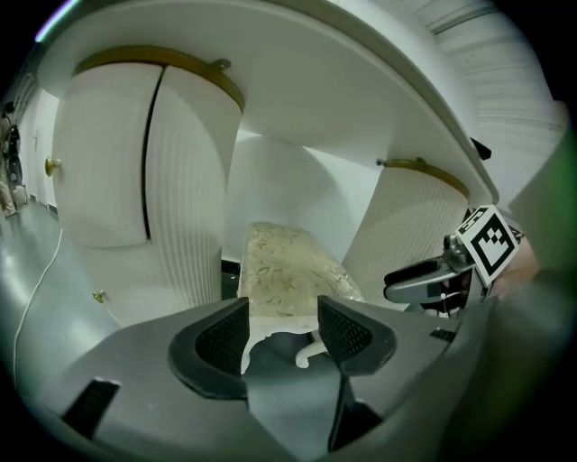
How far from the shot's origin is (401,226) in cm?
27.5

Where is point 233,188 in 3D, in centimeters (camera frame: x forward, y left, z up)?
(58.6, 24.6, 19.7)

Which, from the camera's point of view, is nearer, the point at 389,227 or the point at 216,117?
the point at 216,117

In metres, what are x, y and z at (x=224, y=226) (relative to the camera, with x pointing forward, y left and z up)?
(0.671, 0.321, 0.022)

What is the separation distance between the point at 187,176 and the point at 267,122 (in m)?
0.316

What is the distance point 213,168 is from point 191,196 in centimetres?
6.4

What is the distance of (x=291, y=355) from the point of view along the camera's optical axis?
0.438m

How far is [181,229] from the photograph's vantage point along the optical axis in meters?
0.196

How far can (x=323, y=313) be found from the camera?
8.4cm

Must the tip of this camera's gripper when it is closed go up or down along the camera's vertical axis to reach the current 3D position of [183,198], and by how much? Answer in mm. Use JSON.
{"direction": "up", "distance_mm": 104}

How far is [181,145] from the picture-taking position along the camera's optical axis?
138 millimetres

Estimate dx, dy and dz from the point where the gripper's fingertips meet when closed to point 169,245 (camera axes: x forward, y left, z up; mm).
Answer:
(72, 201, 29)

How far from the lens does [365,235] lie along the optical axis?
0.374 m

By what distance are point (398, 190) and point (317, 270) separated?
283mm

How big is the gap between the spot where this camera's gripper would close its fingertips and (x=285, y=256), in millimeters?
200

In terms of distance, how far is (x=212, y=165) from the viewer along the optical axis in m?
0.206

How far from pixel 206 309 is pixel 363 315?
87 mm

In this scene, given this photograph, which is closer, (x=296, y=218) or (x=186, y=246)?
(x=186, y=246)

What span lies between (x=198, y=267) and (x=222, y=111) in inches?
12.15

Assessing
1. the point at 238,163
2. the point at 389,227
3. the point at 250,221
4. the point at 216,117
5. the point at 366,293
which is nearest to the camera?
the point at 216,117

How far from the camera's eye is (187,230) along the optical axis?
20.7 cm

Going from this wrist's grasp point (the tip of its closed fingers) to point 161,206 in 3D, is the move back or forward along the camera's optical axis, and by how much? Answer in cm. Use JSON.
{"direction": "forward", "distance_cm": 4.0}

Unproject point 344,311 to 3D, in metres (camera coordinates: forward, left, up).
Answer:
(0.064, -0.031, -0.044)

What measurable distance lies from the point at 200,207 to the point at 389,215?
1.405ft

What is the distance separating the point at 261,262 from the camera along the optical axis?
274 mm

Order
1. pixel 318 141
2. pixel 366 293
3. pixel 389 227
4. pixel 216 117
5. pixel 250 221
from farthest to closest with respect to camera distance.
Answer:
1. pixel 250 221
2. pixel 318 141
3. pixel 366 293
4. pixel 389 227
5. pixel 216 117

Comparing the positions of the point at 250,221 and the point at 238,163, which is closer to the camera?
the point at 238,163
